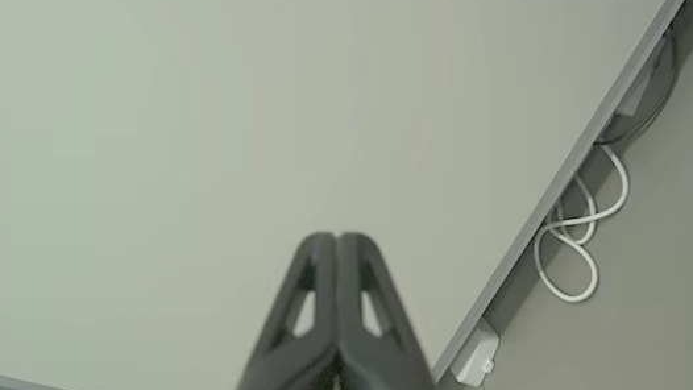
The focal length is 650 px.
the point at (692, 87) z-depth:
741 millimeters.
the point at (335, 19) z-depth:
696 millimeters.
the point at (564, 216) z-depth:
898 millimeters.
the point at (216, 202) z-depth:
797 millimeters.
